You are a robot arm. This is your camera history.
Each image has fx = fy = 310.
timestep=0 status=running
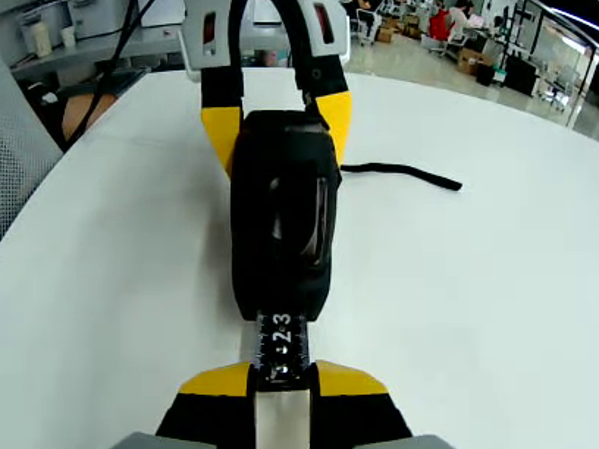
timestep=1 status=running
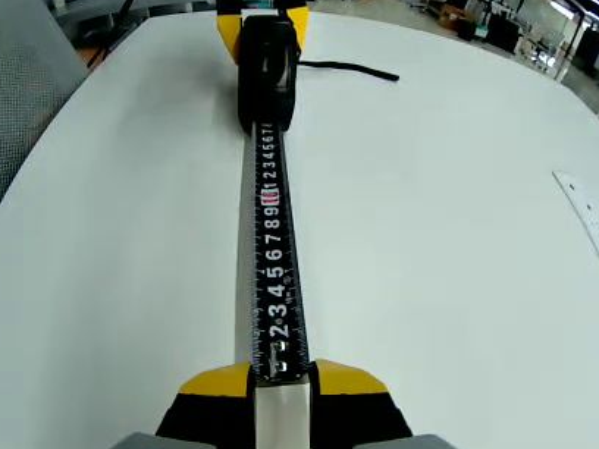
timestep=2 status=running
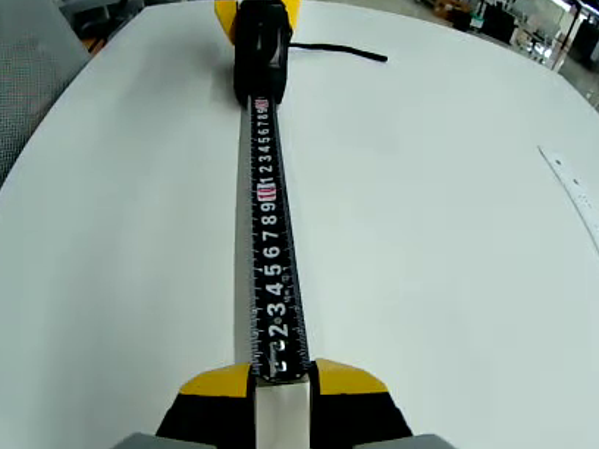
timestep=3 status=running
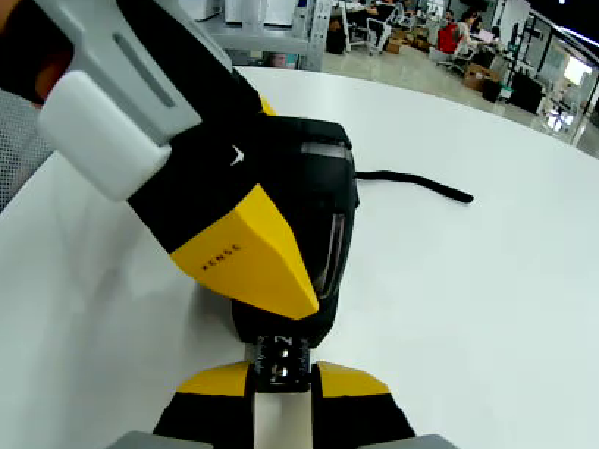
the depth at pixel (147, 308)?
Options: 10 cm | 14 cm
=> 14 cm
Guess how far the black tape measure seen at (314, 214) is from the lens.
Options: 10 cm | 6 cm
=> 10 cm
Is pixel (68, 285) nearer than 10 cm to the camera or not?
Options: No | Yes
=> No
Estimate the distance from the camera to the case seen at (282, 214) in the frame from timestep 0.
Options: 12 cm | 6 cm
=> 12 cm
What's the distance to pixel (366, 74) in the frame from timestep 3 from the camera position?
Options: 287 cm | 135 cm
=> 287 cm
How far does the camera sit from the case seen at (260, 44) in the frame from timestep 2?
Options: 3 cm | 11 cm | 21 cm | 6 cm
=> 21 cm
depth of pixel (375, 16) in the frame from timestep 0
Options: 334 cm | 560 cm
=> 334 cm
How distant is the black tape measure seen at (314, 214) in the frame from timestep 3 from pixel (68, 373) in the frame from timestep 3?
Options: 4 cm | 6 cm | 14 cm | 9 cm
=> 14 cm
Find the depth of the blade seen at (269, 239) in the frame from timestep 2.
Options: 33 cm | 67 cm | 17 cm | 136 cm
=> 17 cm
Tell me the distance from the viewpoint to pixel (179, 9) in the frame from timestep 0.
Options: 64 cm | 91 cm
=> 91 cm
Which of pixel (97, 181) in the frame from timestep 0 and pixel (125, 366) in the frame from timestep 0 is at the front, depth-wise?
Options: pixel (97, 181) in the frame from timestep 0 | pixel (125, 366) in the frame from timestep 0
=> pixel (125, 366) in the frame from timestep 0
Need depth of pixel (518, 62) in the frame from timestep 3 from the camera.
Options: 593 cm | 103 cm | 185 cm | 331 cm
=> 331 cm
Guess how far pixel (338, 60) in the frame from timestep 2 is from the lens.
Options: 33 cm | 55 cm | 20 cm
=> 33 cm
